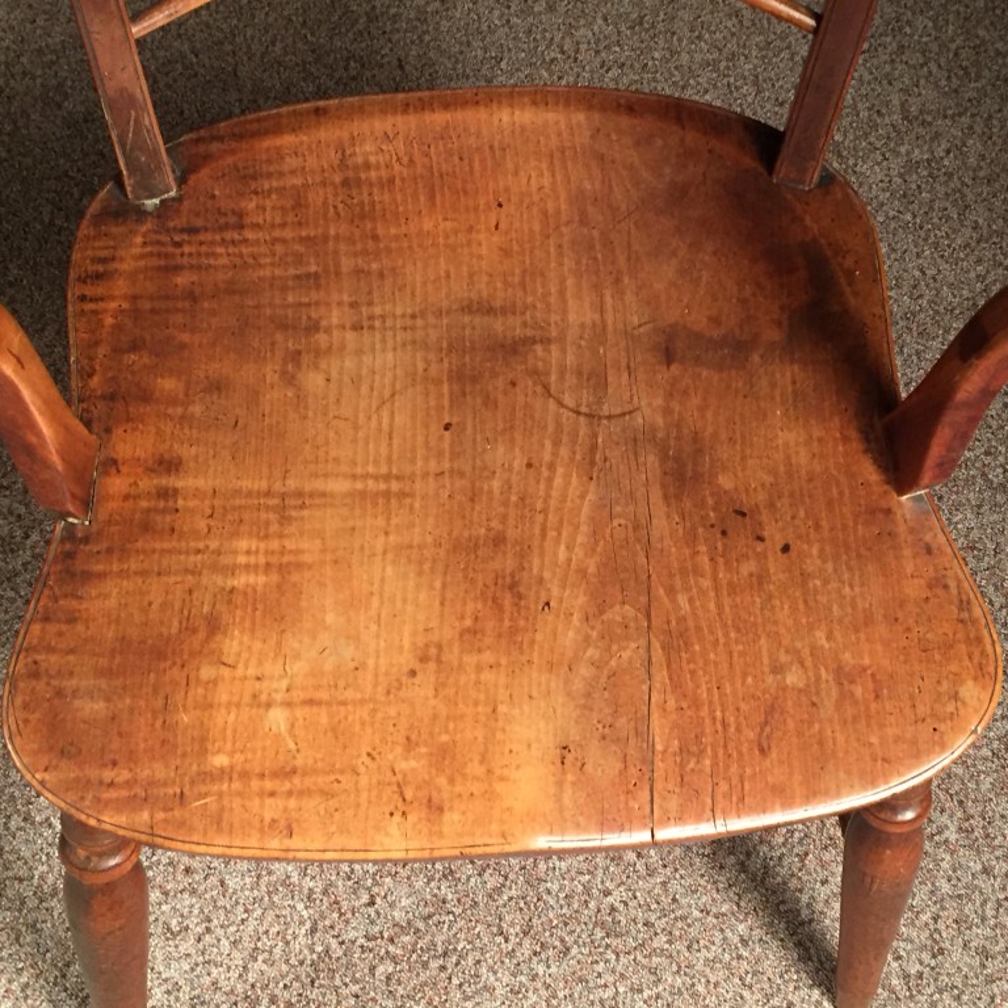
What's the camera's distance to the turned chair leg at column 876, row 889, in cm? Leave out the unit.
118.6
